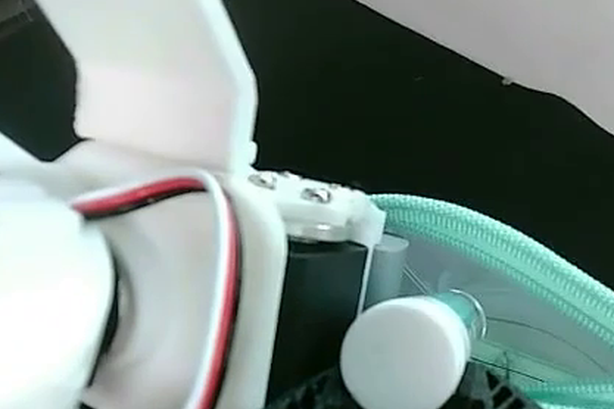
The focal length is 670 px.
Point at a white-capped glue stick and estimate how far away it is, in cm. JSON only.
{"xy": [407, 347], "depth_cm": 12.7}
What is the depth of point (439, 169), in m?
0.488
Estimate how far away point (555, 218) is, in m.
0.455
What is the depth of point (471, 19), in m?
0.519
